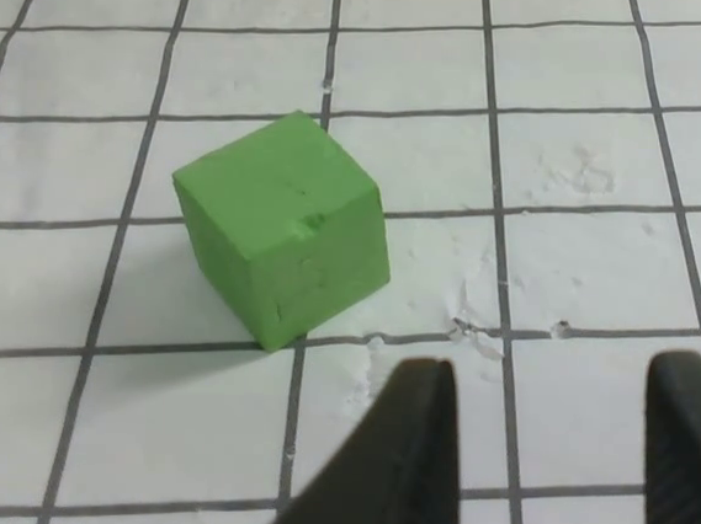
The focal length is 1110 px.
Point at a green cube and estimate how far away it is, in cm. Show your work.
Position in the image: (283, 229)
Edge pixels: (235, 141), (341, 311)
Size in the image = √((341 − 235)² + (311 − 141)²) = 200 px
Actual size ≈ 4.7 cm
Distance = focal length × actual size / size in the image = 1110 × 4.7 / 200 = 26.1 cm
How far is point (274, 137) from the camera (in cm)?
26.1
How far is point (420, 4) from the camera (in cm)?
35.7
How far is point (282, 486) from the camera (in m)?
0.235
